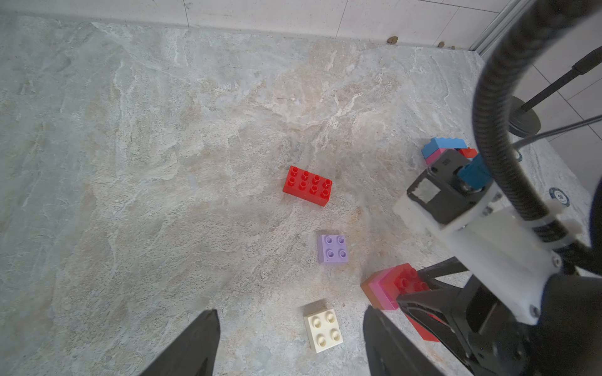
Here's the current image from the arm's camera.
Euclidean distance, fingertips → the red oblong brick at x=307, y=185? Around 19.4 cm
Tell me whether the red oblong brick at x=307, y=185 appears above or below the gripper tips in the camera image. Above
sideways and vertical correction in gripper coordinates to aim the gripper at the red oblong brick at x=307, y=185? 2.0 cm to the right and 2.6 cm down
